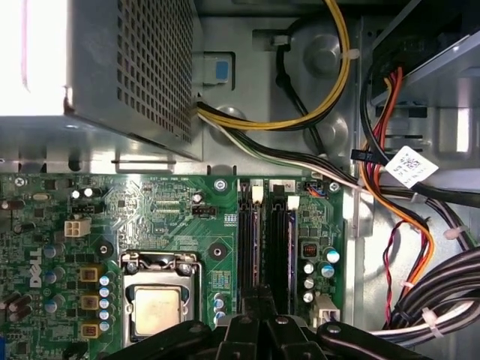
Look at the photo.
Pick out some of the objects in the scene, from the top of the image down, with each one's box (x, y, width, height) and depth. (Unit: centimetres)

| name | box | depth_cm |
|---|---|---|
| orange cable | [374, 67, 29, 123] | 14.7 |
| green motherboard | [0, 174, 344, 186] | 18.7 |
| black cable bundle | [388, 248, 92, 80] | 12.7 |
| black cable bundle | [381, 292, 99, 55] | 12.7 |

